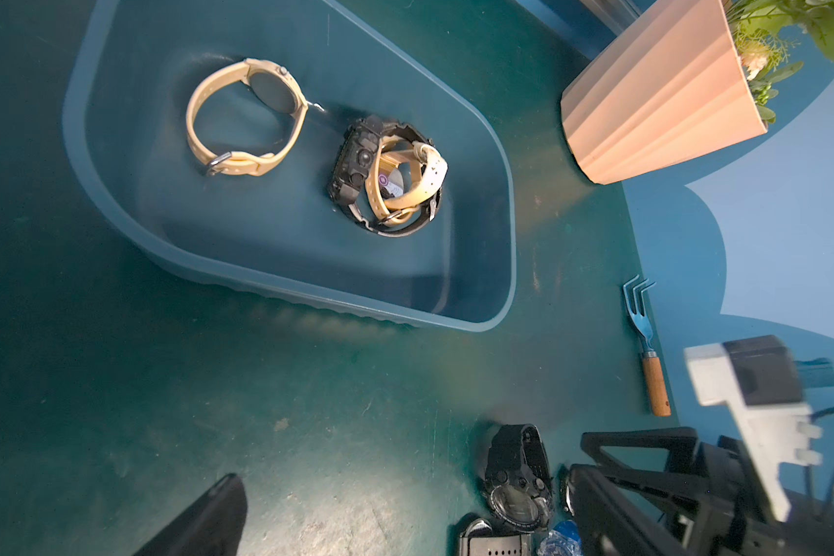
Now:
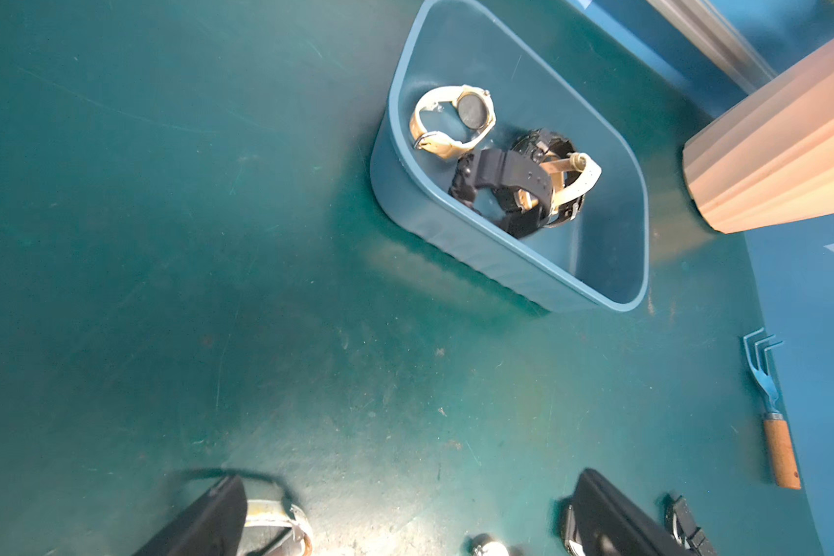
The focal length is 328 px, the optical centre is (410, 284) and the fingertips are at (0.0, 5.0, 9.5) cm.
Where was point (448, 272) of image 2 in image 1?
[282, 315]
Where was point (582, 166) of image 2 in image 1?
[425, 161]
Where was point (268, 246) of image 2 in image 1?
out of view
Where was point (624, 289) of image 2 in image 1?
[494, 292]
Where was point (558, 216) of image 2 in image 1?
[419, 215]
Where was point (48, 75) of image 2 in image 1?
out of view
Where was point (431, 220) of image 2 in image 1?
[222, 280]
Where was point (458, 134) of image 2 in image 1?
[268, 126]
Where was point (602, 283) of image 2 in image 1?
[474, 285]
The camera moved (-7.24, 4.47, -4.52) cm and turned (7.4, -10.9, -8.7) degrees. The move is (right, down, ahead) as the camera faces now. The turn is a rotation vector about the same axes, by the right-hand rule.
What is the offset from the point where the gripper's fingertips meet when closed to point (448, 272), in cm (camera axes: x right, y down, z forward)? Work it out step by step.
In image 1: (282, 315)
Lens distortion: small
Corrected for the turn = (282, 315) rotated by (-7.4, 10.9, 8.7) degrees = (342, 341)
Shift in x = 342 − 448 = -106 px
Pixels from centre = 342 − 410 = -68 px
Depth = (focal length × move right − pixels from centre × move ahead) / shift = (328 × (-7.24) − (-68) × (-4.52)) / (-106) = (-2374.72 − 307.36) / (-106) = -2682.08 / (-106) = 25.3 cm
Right of the camera = (x − centre x) × depth / focal length = (448 − 410) × 25.3 / 328 = 2.9 cm
Down from the camera = (y − centre y) × depth / focal length = (272 − 284) × 25.3 / 328 = -0.9 cm
From the fingertips = (right, down, depth) − fingertips = (2.9, -0.9, 25.3) − (0.0, 5.0, 9.5) = (2.9, -5.9, 15.8) cm
Would the fingertips close on that exact spot? no
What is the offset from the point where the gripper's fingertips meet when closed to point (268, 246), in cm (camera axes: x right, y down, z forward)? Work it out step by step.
In image 1: out of view, so can't triangulate
Depth by eye ≈ 19.8 cm
Right of the camera = (x − centre x) × depth / focal length = (268 − 410) × 19.8 / 328 = -8.6 cm
Down from the camera = (y − centre y) × depth / focal length = (246 − 284) × 19.8 / 328 = -2.3 cm
From the fingertips = (right, down, depth) − fingertips = (-8.6, -2.3, 19.8) − (0.0, 5.0, 9.5) = (-8.6, -7.3, 10.3) cm
Would the fingertips close on that exact spot? no
